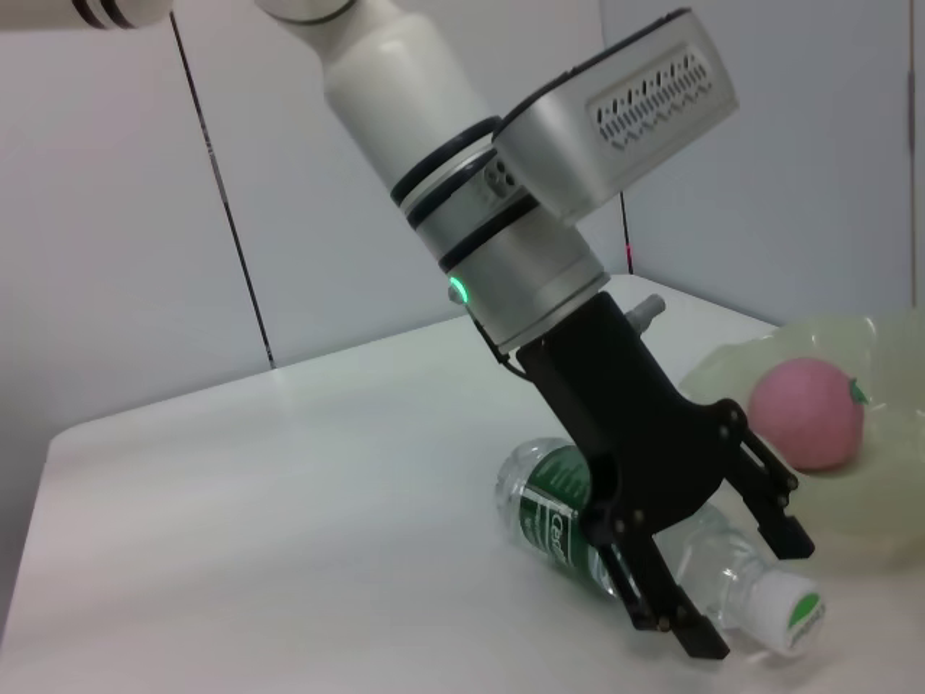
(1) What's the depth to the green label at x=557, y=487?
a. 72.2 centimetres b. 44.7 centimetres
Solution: b. 44.7 centimetres
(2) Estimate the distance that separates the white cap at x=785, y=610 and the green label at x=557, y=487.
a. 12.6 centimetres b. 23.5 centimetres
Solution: a. 12.6 centimetres
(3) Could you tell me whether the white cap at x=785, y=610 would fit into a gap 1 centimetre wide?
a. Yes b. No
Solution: b. No
